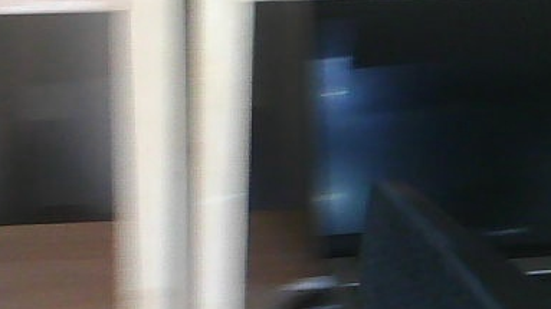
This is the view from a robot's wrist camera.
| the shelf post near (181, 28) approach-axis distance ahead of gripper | 146 mm |
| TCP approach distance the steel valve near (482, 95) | not in view |
